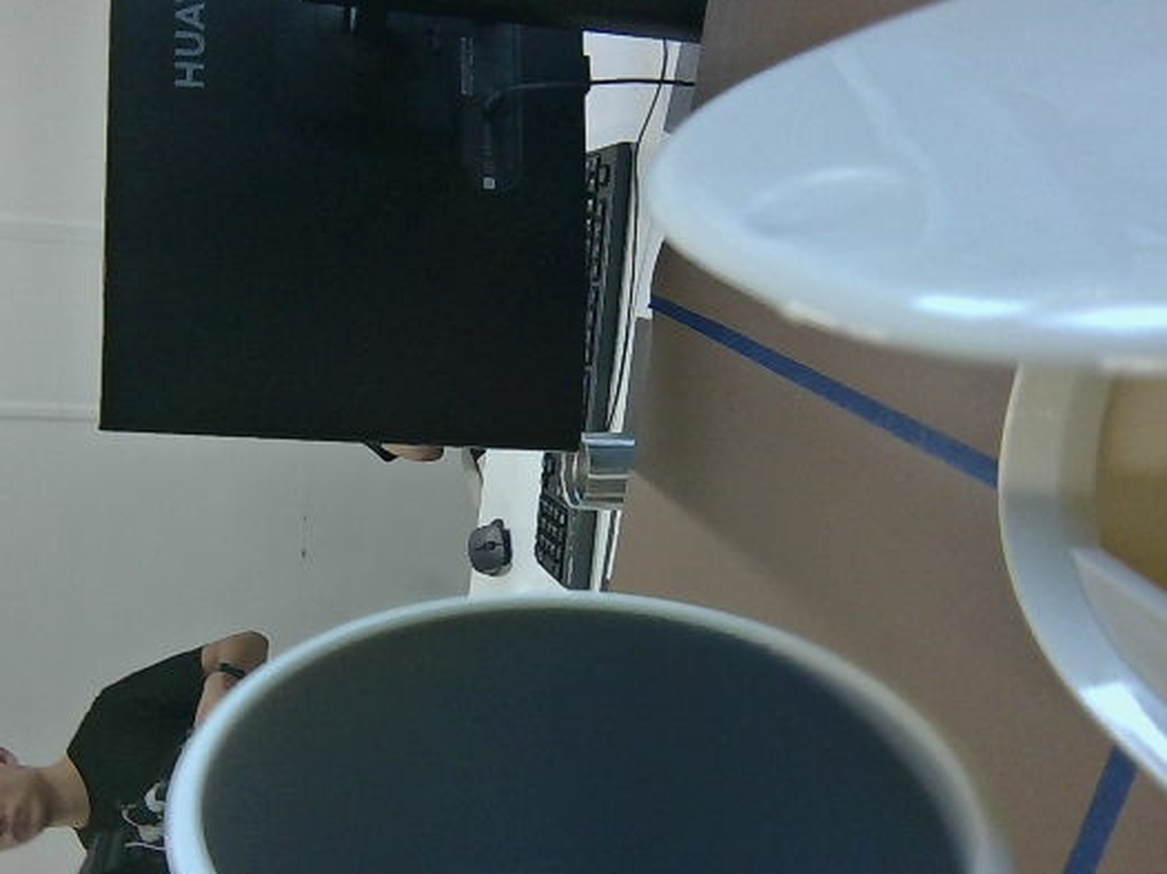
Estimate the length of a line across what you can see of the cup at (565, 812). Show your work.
True span ≈ 9.6 cm
Opposite edges: (167, 812), (981, 812)
Span in pixels = 981 - 167 = 814 px
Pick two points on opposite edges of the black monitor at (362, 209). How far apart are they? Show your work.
True span ≈ 31.8 cm
Opposite edges: (105, 203), (588, 215)
Span in pixels = √((588 - 105)² + (215 - 203)²) = 483 px
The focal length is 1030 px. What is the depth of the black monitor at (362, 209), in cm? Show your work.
Distance = focal length × true span / span in pixels = 1030 × 31.8 / 483 = 67.8 cm
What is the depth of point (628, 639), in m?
0.143
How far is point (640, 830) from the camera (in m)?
0.146
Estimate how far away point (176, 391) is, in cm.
62.6
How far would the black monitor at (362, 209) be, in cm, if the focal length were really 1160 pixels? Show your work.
Distance = focal length × true span / span in pixels = 1160 × 31.8 / 483 = 76.4 cm
